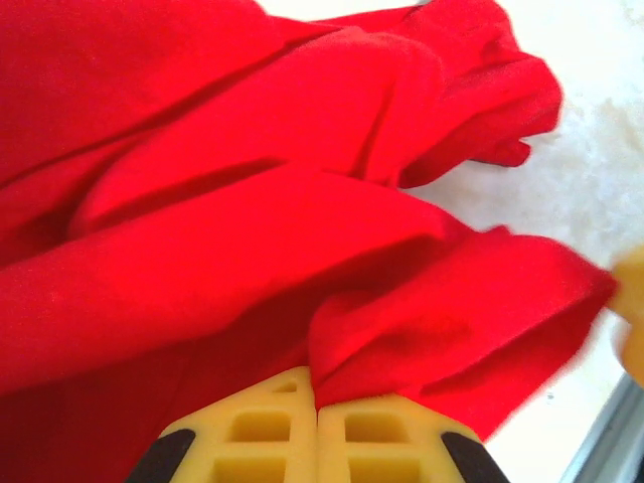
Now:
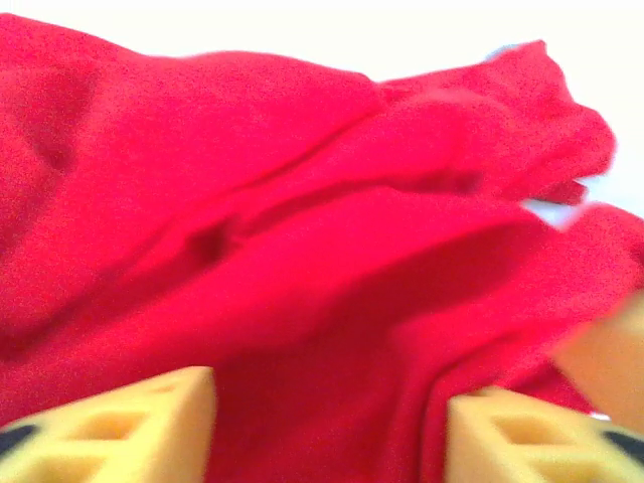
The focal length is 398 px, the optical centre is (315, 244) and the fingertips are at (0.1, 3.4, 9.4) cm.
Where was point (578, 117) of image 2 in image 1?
[520, 66]
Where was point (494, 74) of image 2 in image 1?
[429, 17]
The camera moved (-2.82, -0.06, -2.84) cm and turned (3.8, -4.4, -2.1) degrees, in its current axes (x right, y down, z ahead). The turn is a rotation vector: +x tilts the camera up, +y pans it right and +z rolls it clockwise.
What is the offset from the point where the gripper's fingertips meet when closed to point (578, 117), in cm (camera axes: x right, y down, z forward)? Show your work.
In image 1: (520, 66)
Lens distortion: small
Without the rotation = (520, 66) rotated by (-3.8, 4.4, 2.1) degrees = (560, 98)
Parallax in y = 98 - 117 = -19 px
Pixels from centre = 98 - 244 = -146 px
Depth = (focal length * move down - pixels from centre * move ahead) / parallax = (398 * (-0.06) - (-146) * (-2.84)) / (-19) = (-23.88 - 414.64) / (-19) = -438.52 / (-19) = 23.1 cm
Right of the camera: about 15.5 cm
Down from the camera: about -7.5 cm
Offset = (right, down, depth) - fingertips = (15.5, -7.5, 23.1) - (0.1, 3.4, 9.4) = (15.4, -10.9, 13.7) cm
Between the fingers? no
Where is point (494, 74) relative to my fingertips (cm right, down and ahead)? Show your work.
In image 1: (429, 17)
Lens distortion: small
Without the rotation = (429, 17) rotated by (-3.8, 4.4, 2.1) degrees = (466, 50)
Parallax in x = 466 - 494 = -28 px
Pixels from centre = 466 - 315 = 151 px
Depth = (focal length * move right - pixels from centre * move ahead) / parallax = (398 * (-2.82) - 151 * (-2.84)) / (-28) = (-1122.36 - (-428.84)) / (-28) = -693.52 / (-28) = 24.8 cm
Right of the camera: about 11.3 cm
Down from the camera: about -10.7 cm
Offset = (right, down, depth) - fingertips = (11.3, -10.7, 24.8) - (0.1, 3.4, 9.4) = (11.2, -14.1, 15.4) cm
Between the fingers? no
